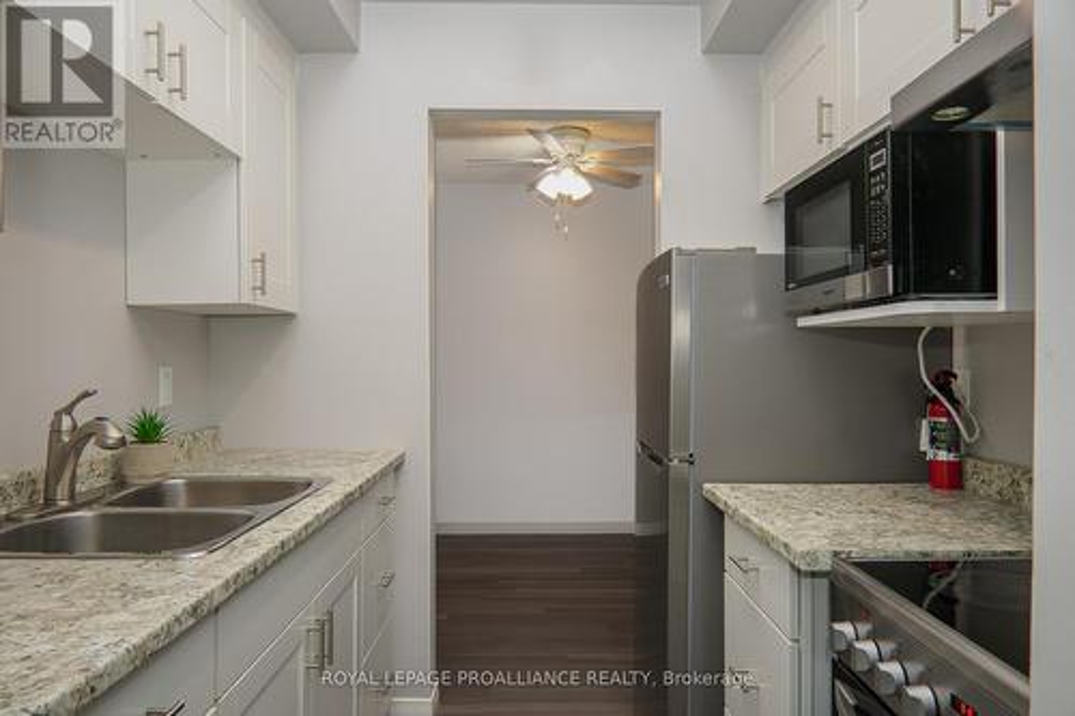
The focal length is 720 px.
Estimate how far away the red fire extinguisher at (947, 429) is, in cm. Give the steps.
Edge pixels: (943, 368), (944, 490)
Real size ≈ 31.0 cm
Apparent size = √((944 - 943)² + (490 - 368)²) = 122 px
Depth = focal length · real size / apparent size = 720 · 31.0 / 122 = 183.0 cm
